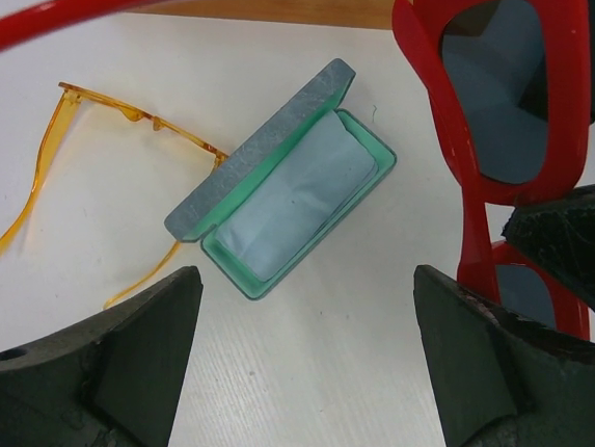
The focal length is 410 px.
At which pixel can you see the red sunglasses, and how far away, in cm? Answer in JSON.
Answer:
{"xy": [570, 109], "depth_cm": 9.3}

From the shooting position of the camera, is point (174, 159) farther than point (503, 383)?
Yes

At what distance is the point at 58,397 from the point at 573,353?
0.09 metres

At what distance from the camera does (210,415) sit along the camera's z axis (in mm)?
306

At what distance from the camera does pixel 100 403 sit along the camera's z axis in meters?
0.08

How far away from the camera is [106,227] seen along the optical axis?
0.34 meters

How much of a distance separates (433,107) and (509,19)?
3.4cm

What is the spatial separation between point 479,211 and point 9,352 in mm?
122

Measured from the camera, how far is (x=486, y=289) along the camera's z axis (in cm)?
12.5

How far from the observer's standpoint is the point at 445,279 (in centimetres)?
12.4

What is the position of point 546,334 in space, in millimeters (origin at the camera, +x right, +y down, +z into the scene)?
(52, 23, 82)

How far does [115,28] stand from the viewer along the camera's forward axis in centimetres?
37.7

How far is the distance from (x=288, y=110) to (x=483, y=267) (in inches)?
6.78

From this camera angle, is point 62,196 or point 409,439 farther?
point 62,196

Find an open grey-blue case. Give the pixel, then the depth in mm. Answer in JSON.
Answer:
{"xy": [274, 140], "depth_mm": 258}

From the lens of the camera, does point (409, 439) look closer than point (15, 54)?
Yes

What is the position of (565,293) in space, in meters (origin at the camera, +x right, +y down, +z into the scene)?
(0.076, 0.020, 0.111)

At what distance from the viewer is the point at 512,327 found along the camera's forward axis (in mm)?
86

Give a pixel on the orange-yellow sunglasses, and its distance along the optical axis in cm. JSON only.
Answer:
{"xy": [129, 114], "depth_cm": 32.8}

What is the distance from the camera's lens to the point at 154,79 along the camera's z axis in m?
0.36
